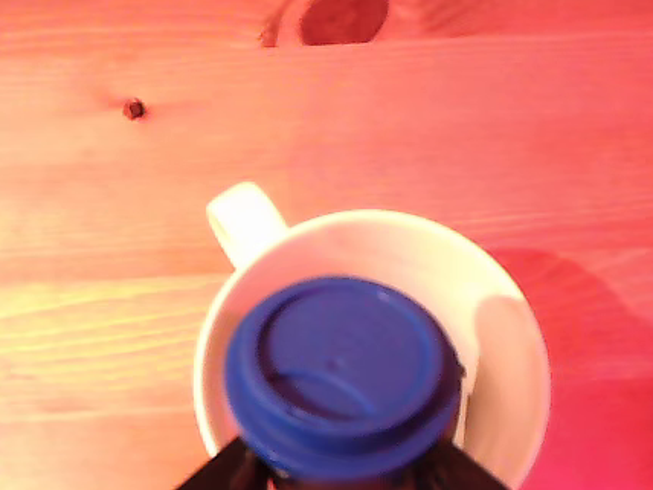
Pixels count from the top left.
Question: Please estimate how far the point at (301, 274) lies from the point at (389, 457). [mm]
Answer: 92 mm.

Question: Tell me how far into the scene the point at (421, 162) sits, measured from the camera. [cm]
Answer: 26.7 cm.

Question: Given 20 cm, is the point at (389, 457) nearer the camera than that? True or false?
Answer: True.

